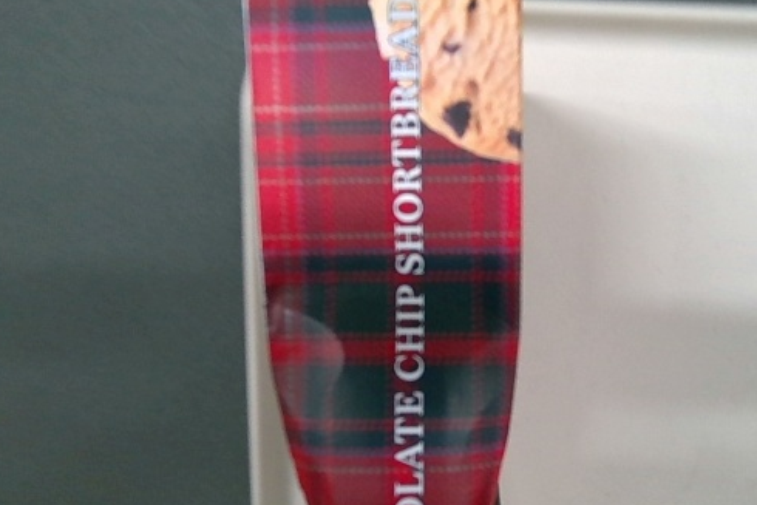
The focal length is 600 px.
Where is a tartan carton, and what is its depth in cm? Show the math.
Pixel: (391, 306)
Opposite edges: (268, 302), (519, 302)
Size in pixels = 519 - 268 = 251 px
Actual size ≈ 3.5 cm
Distance from the camera = focal length * actual size / size in pixels = 600 * 3.5 / 251 = 8.4 cm
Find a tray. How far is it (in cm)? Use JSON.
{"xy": [709, 306], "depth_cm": 19.1}
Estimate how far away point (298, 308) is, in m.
0.083
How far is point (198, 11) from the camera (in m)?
0.186
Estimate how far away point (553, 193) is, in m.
0.187
